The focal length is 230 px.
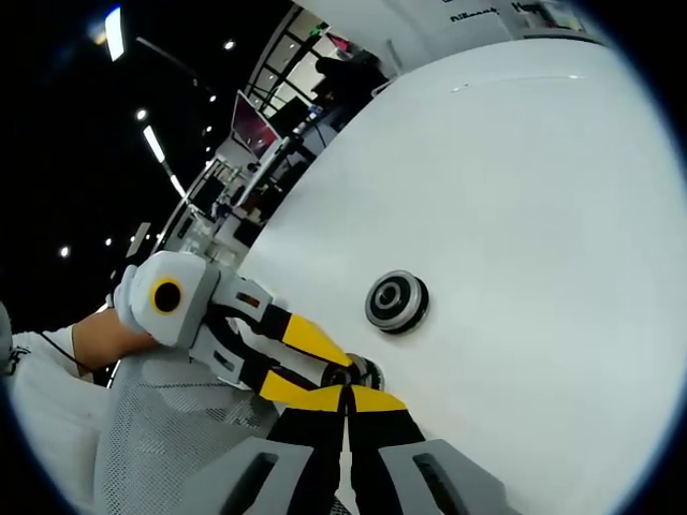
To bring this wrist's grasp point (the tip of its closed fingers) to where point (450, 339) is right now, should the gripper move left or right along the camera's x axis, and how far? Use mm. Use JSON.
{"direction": "right", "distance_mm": 58}

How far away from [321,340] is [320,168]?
1.689 feet

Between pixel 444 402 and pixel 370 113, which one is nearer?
pixel 444 402

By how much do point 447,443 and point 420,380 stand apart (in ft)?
0.24

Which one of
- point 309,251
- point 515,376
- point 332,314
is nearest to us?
point 515,376

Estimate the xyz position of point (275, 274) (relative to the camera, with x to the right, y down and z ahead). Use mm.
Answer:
(-116, 0, 358)

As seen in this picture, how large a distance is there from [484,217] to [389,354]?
0.12 meters

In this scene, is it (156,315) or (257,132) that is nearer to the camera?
(156,315)

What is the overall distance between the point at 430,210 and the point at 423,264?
0.189ft

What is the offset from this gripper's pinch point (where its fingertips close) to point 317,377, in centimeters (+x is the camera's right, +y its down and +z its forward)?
(-2.9, 2.6, 5.2)

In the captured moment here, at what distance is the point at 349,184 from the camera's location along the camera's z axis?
13.76 inches

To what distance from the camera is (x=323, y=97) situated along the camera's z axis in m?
1.66

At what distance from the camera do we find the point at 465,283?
0.13 metres

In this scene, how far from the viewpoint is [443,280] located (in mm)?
147

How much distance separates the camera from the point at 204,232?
4.22m

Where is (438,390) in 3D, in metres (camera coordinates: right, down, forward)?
(0.052, 0.066, 0.110)

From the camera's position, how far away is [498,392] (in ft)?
0.28

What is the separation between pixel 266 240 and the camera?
505mm

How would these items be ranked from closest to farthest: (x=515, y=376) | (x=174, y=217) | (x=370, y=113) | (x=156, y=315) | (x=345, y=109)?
(x=515, y=376), (x=156, y=315), (x=370, y=113), (x=345, y=109), (x=174, y=217)

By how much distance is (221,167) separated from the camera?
3.90m

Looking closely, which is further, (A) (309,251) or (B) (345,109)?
(B) (345,109)

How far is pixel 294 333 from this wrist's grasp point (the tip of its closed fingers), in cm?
4.8

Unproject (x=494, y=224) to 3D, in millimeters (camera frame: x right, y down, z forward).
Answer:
(107, -36, 137)

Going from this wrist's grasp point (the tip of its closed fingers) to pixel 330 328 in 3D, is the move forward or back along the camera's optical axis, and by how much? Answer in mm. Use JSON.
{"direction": "forward", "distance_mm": 75}

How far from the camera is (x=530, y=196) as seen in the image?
4.78 inches

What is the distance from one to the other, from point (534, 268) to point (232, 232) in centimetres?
370.9

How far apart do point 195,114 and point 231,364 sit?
4.28 meters
